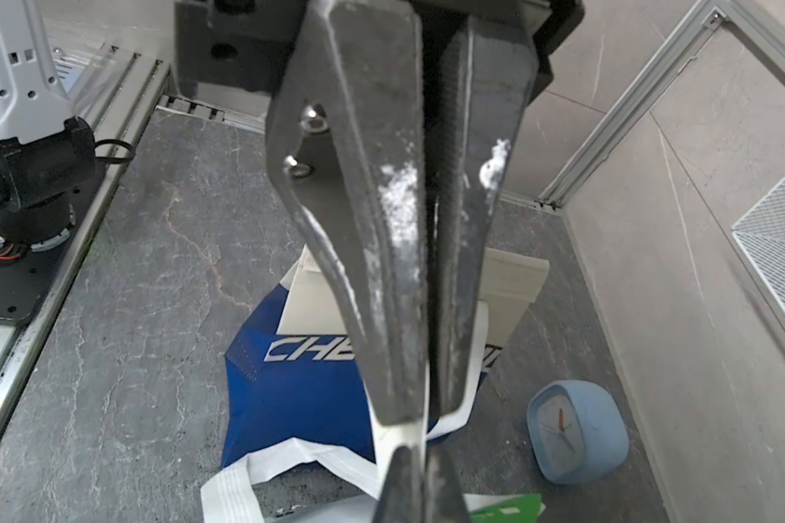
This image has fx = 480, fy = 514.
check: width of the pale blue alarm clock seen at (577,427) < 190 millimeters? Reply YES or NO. YES
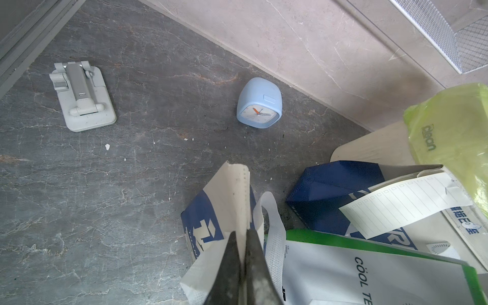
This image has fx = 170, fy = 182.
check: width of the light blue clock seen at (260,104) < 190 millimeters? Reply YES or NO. YES
